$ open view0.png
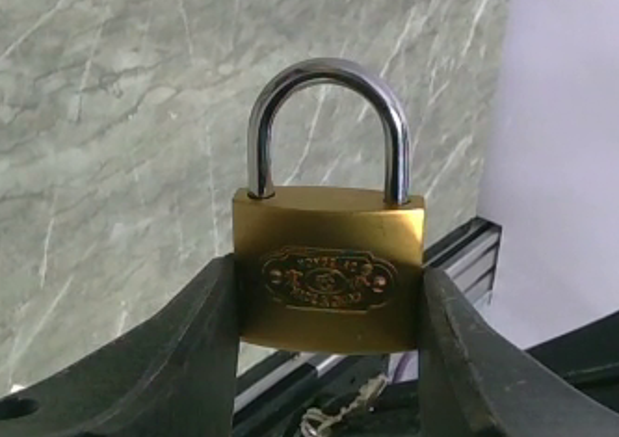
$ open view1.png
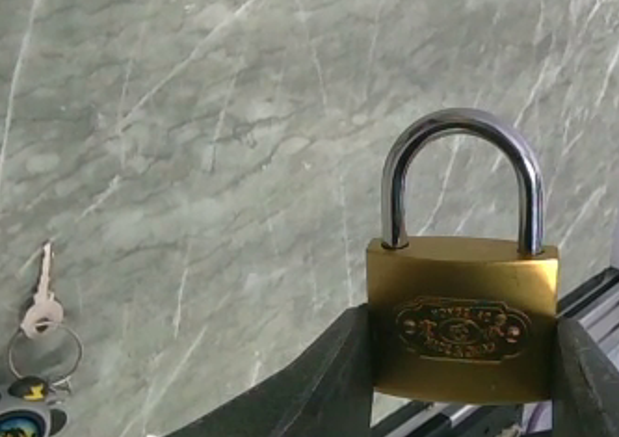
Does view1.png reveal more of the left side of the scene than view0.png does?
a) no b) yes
b
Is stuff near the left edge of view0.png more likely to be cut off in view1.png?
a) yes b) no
b
